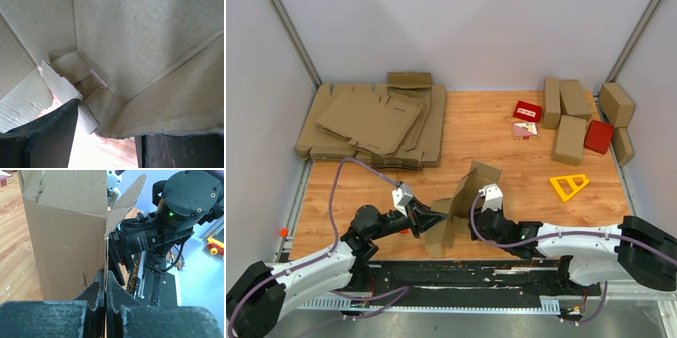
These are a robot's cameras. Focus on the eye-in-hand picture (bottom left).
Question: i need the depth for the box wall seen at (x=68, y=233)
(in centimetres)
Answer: 14.7

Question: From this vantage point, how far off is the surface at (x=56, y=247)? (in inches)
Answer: 6.4

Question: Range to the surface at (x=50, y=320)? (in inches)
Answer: 1.2

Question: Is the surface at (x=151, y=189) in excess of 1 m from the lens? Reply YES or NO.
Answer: NO

